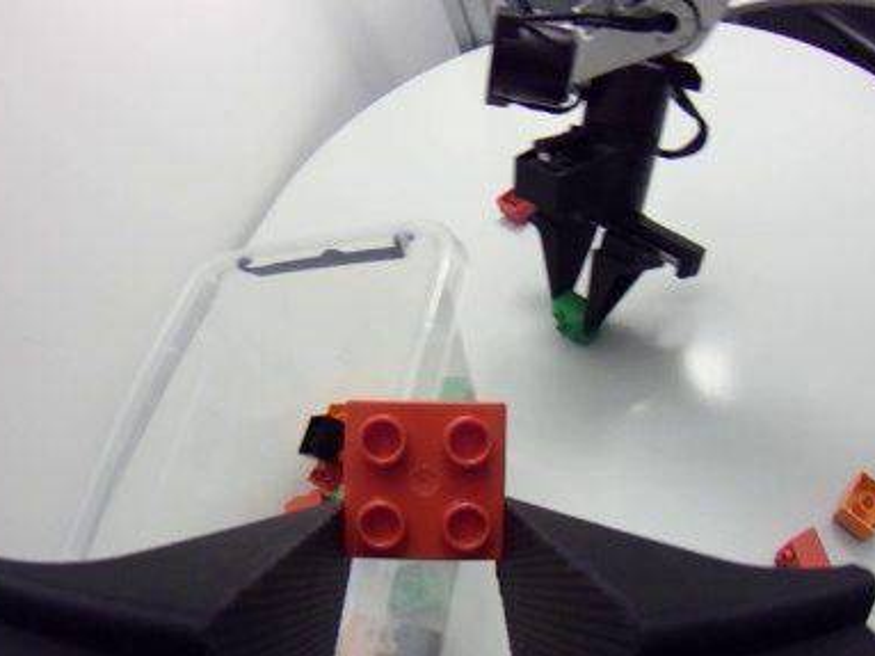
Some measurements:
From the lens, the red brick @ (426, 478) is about 10.0cm away.
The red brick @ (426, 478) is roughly 3.1cm across.
